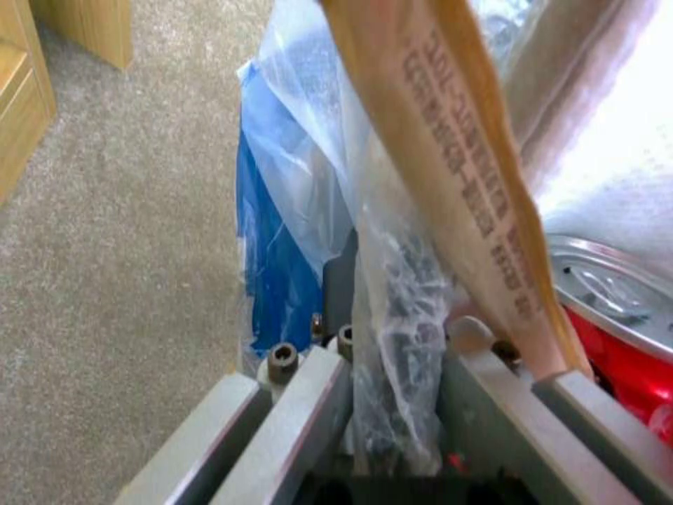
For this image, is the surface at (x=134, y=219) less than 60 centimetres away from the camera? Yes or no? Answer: yes
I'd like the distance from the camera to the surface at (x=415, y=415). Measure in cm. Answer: 9.3 centimetres
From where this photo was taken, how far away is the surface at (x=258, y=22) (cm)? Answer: 58.9 centimetres
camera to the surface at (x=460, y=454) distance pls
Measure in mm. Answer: 93 millimetres
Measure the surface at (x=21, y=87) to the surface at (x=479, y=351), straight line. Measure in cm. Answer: 44.3 centimetres
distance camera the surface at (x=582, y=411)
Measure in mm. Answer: 77 millimetres
